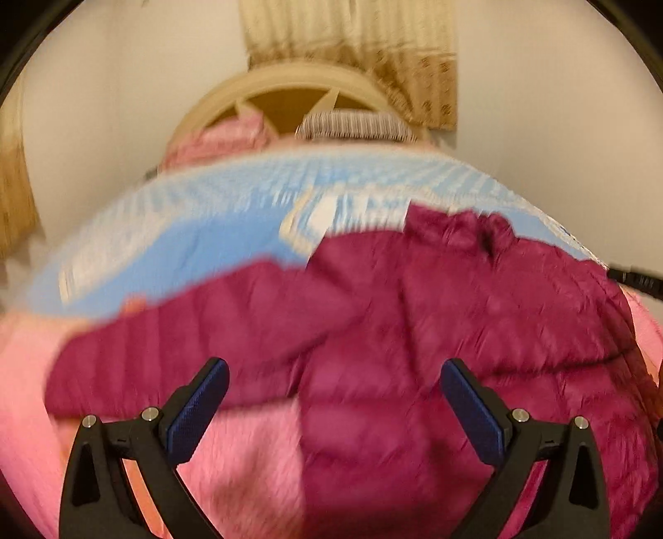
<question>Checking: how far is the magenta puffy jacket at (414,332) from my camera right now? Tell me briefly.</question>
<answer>Close to 20.2 centimetres.</answer>
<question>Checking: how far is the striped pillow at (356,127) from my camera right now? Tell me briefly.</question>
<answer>Close to 117.1 centimetres.</answer>
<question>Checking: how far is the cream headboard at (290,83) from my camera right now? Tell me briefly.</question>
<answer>Close to 121.2 centimetres.</answer>
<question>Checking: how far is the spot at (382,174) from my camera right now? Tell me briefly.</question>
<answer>Close to 64.4 centimetres.</answer>
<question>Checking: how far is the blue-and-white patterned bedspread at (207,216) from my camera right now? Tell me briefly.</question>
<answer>Close to 45.1 centimetres.</answer>
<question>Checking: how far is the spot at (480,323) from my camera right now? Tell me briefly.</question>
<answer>Close to 20.7 centimetres.</answer>
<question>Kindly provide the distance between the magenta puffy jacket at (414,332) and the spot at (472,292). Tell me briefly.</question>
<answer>Around 9.5 centimetres.</answer>
